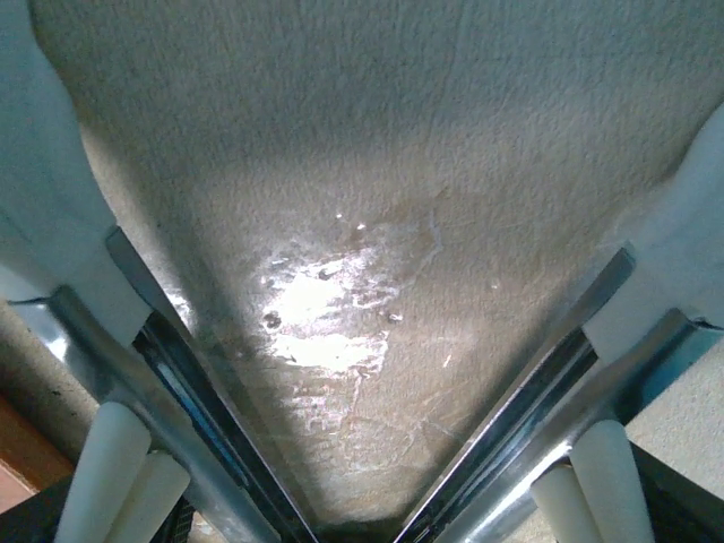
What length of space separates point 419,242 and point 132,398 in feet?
0.164

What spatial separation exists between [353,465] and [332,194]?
0.227 feet

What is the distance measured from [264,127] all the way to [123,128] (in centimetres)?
2.0

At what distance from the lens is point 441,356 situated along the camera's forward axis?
8.5cm

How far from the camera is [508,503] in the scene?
0.292 ft

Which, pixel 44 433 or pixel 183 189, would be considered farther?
pixel 44 433

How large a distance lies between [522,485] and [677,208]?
57 mm

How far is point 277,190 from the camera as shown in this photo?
2.63 inches

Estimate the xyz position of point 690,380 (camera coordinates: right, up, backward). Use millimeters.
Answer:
(66, -22, -88)

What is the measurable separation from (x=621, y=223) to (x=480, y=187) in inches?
0.94

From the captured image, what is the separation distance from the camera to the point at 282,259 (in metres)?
0.073

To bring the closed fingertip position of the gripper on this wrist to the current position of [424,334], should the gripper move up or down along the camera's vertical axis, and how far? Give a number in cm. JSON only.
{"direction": "up", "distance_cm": 2.1}

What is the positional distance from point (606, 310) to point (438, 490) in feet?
0.204

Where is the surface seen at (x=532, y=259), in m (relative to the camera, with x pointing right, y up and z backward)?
(0.028, 0.002, -0.073)

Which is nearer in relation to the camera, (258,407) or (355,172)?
(355,172)

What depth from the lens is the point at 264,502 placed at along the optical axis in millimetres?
98

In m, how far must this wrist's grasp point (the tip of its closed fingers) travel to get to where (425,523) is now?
0.038

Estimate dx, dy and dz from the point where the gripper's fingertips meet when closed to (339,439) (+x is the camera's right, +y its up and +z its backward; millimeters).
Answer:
(-6, -6, -4)

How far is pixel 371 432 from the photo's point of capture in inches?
3.86

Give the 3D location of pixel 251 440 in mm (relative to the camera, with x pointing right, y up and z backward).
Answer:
(-25, -39, -100)

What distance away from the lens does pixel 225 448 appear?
85 mm

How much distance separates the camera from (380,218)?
6.9cm

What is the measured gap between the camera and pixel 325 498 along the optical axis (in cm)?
11.3

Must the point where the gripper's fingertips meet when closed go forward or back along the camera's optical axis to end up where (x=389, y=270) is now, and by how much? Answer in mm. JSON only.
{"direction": "back", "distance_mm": 21}

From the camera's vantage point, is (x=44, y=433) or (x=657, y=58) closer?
(x=657, y=58)
